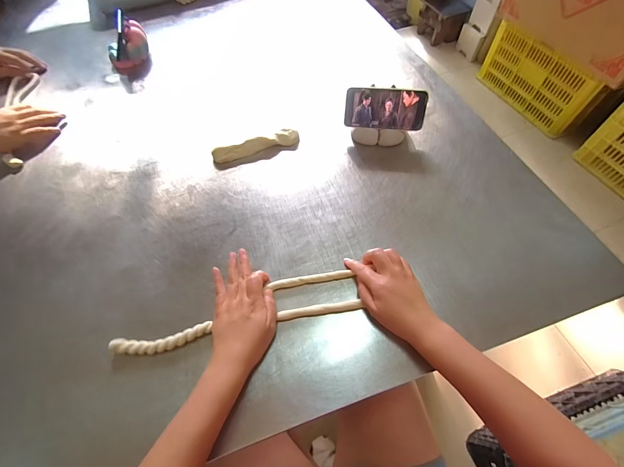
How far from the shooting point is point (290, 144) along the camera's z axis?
0.596 meters

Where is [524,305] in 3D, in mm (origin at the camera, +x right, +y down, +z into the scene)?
(316, 107, 436)

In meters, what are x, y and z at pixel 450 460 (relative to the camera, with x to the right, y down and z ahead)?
(0.408, 0.671, 0.865)

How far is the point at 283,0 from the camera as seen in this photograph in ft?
3.172

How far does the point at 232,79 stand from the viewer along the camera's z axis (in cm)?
78.1

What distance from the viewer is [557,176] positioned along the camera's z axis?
4.978 ft

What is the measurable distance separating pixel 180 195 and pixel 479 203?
53.5 cm

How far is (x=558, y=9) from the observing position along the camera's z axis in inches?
49.50

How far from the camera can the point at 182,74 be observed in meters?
0.779

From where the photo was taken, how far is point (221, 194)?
21.30 inches

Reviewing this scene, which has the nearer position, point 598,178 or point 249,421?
point 249,421

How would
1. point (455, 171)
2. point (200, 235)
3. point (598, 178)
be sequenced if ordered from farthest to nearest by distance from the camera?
point (598, 178)
point (455, 171)
point (200, 235)

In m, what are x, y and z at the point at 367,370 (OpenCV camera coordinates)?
(0.075, 0.185, 0.395)

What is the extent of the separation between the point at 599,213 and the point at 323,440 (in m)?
1.633

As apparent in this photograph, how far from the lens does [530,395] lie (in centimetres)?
32.6

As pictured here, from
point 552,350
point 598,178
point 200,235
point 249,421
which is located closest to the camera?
point 249,421

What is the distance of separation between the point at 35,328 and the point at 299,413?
404mm

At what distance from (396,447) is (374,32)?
1.007m

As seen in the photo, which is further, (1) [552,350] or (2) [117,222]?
(1) [552,350]

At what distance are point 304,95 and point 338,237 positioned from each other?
0.430m

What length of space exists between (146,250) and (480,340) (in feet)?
1.711

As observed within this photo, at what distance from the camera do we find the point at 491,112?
176.5 cm

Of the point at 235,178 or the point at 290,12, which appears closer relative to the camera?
the point at 235,178
